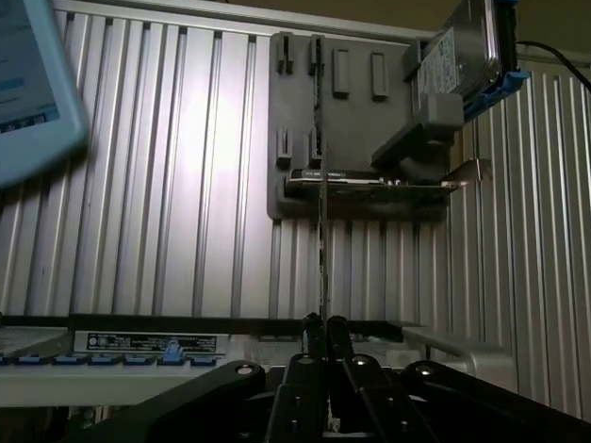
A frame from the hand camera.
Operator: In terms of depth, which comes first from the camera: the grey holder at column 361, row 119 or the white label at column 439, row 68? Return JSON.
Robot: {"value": "white label"}
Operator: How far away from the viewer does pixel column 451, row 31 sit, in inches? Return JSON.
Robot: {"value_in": 13.8}
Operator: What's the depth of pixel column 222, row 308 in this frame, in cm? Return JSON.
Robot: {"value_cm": 38.1}
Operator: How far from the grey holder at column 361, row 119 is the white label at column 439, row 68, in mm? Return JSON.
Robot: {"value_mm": 95}
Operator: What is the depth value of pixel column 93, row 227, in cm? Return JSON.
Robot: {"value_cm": 37.1}
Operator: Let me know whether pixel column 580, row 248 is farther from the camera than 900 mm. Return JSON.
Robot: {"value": false}
